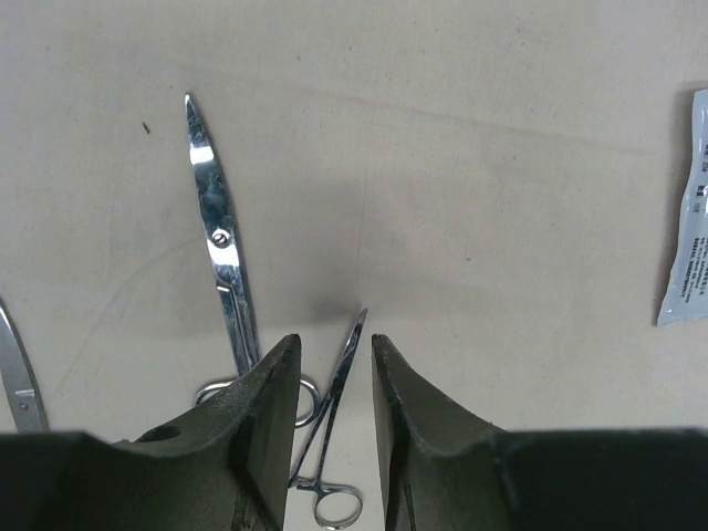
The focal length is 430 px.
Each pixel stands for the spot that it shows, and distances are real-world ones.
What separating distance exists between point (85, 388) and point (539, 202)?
0.189 meters

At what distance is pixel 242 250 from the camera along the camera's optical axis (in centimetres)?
15.3

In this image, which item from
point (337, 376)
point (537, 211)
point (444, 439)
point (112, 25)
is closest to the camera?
point (444, 439)

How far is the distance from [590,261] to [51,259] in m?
0.197

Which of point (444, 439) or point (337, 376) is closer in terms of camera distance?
point (444, 439)

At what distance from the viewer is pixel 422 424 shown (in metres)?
0.075

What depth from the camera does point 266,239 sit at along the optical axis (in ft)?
0.499

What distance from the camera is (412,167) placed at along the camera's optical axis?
0.145m

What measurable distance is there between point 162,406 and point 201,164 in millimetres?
103

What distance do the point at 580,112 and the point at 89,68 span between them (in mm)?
154

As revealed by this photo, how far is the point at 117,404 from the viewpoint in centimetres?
17.5

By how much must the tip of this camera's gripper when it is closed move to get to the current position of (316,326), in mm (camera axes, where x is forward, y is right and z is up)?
(20, -9, 2)

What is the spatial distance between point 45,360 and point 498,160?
184 mm

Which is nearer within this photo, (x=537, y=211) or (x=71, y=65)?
(x=71, y=65)

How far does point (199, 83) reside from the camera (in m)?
0.130

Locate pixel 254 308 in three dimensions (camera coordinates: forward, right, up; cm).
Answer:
(16.3, -4.0, -1.5)

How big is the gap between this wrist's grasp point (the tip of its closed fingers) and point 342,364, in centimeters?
3.1

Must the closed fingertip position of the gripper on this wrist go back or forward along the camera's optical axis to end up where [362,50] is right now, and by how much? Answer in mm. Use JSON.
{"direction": "back", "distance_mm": 18}

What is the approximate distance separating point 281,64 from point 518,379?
154 mm

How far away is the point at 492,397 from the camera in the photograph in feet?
0.620

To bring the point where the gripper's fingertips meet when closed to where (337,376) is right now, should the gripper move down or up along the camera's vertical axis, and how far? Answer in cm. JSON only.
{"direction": "down", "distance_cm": 2.0}

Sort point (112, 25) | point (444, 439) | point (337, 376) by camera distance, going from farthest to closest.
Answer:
point (337, 376), point (112, 25), point (444, 439)

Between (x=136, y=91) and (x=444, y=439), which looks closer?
(x=444, y=439)

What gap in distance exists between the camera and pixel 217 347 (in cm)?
16.8

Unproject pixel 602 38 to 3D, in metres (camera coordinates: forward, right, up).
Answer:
(0.133, 0.076, 0.072)

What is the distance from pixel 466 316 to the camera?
0.562ft

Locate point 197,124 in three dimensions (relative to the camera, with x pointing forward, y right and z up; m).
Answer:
(0.135, -0.052, 0.046)
